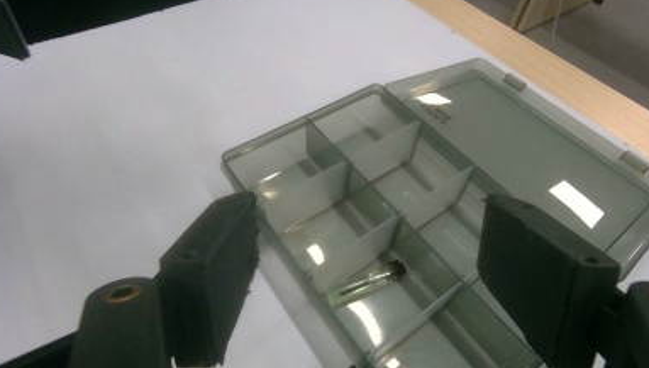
> How far back from the lens is the box at [265, 155]? (in inches) Format: JSON
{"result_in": 9.9}
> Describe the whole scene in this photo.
An open, translucent grey plastic box with divided compartments sits on a white surface, with a small cylindrical item in one compartment. Two dark gripper fingers reach in from the lower left and right. A strip of light wood runs along the upper right edge.
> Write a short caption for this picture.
Gripper over an open compartment box
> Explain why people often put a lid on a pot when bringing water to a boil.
A lid traps heat and steam, so the water boils faster and uses less energy.
> From the camera, how far is the point at [148, 41]? (in inches) Format: JSON
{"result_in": 14.7}
